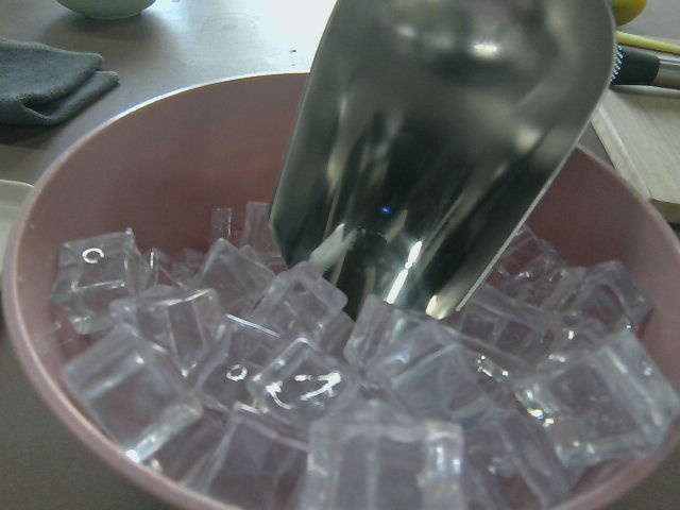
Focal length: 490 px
(1) Depth-wise, which is further back, point column 410, row 17 or point column 678, row 112?
Solution: Point column 678, row 112.
(2) Depth-wise, which is further back, point column 411, row 46 or point column 231, row 471?
Solution: Point column 411, row 46.
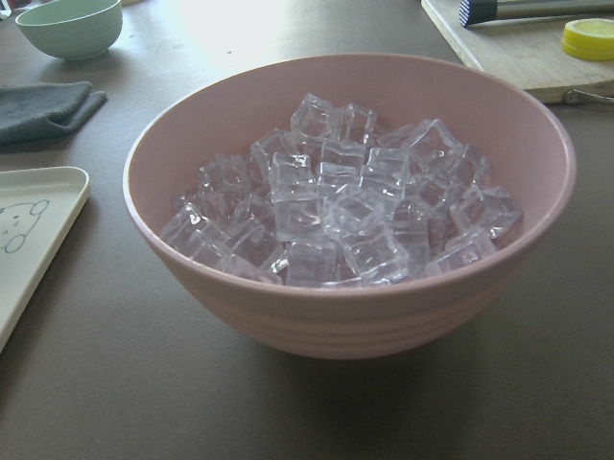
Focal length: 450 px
(3) Depth-wise, which is further back, point column 494, row 259 or point column 282, row 414?
Solution: Point column 282, row 414.
(4) Depth-wise, which is further back, point column 151, row 140 or point column 247, row 39?
Solution: Point column 247, row 39.
